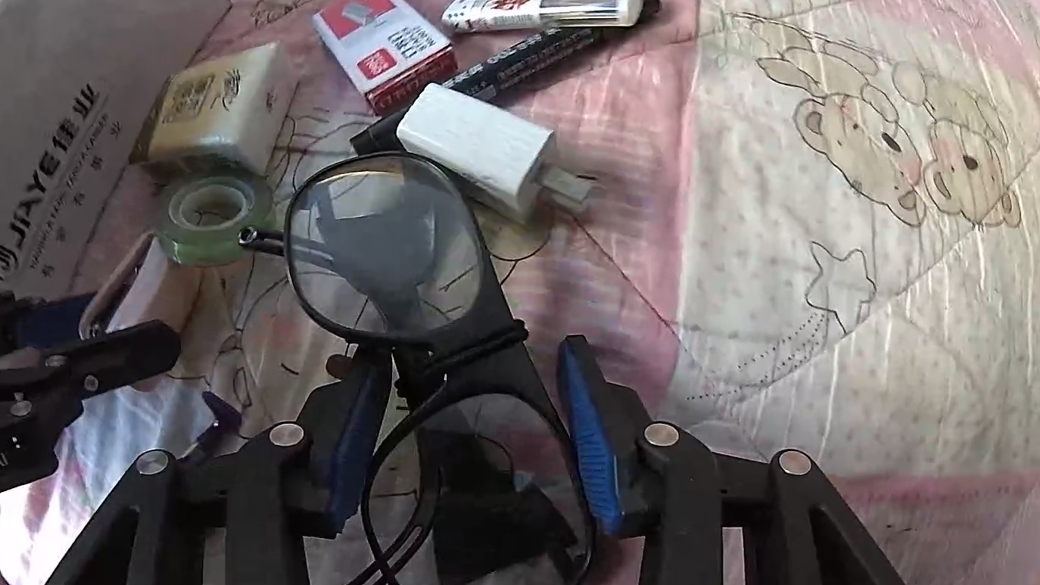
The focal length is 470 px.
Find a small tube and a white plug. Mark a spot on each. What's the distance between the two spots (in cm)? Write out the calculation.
Small tube: pixel (584, 4), depth ≈ 15.1 cm
White plug: pixel (500, 151), depth ≈ 12.5 cm
Offset across the image ≈ 6.8 cm
Depth offset = 15.1 − 12.5 = 2.6 cm
Distance = √(offset across the image² + depth offset²) = √(6.8² + 2.6²) = 7.3 cm
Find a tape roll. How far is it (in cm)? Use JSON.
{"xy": [206, 216], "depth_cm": 15.8}
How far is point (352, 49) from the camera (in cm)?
17.3
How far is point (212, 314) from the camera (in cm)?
15.3
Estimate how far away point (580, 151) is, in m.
0.150
